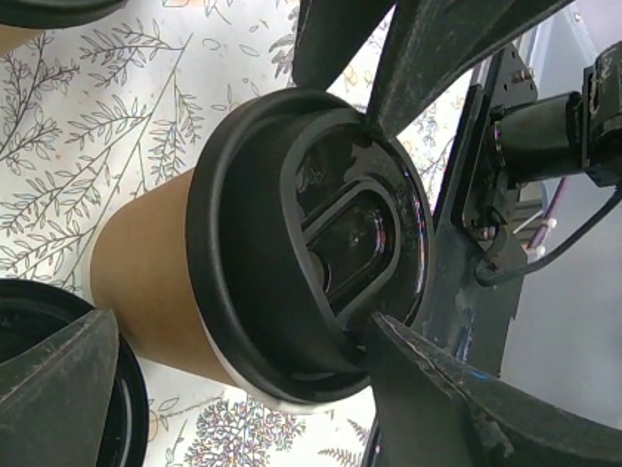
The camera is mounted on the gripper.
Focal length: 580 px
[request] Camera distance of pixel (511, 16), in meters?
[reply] The camera is 0.166 meters from pixel (511, 16).
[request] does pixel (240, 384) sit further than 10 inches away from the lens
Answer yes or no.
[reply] no
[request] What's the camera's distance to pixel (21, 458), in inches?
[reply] 3.2 inches.
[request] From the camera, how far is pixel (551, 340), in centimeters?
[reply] 54.4 centimeters, roughly.
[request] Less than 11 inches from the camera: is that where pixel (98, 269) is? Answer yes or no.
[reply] yes
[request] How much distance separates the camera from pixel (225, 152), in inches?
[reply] 5.6 inches or so.
